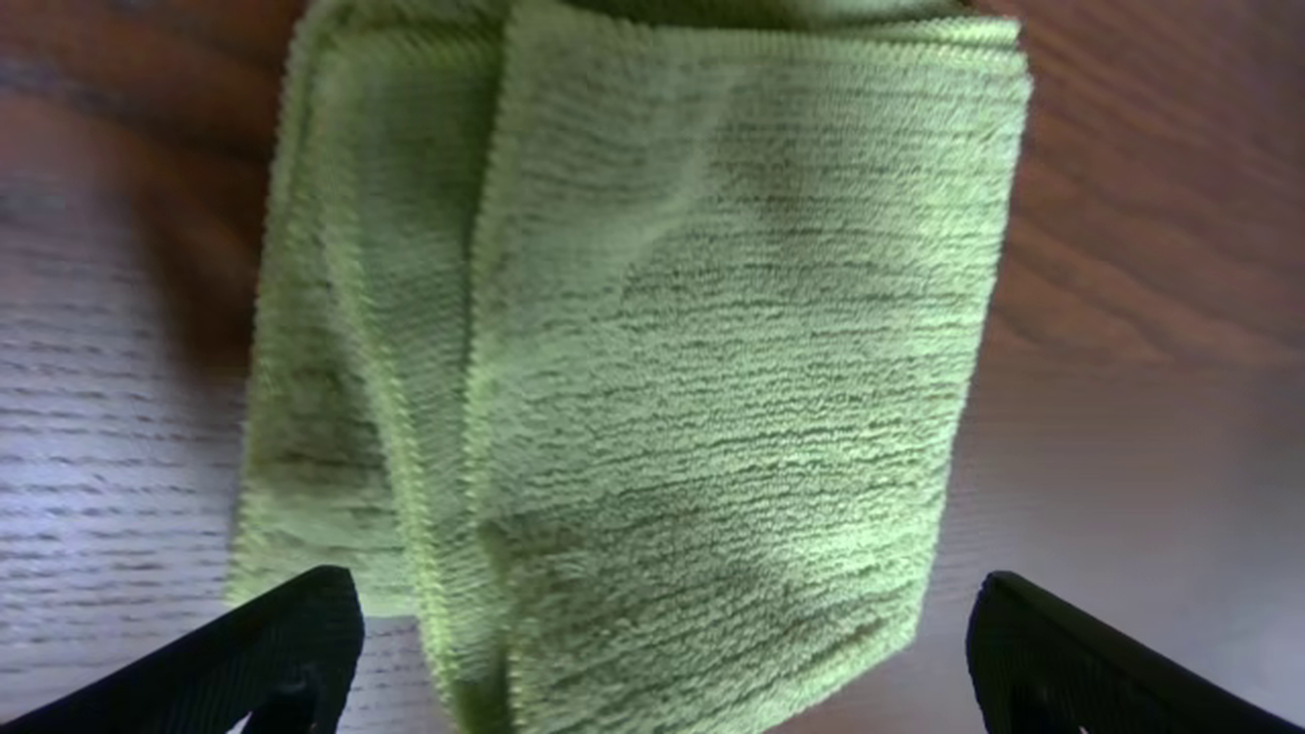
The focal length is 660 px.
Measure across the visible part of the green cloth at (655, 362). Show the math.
Physical span ≈ 15.3 cm
Opposite edges: (257, 322), (965, 394)
Apparent span = √((965 − 257)² + (394 − 322)²) = 712 px
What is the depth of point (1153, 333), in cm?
26.7
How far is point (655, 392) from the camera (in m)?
0.13
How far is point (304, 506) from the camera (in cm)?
11.2
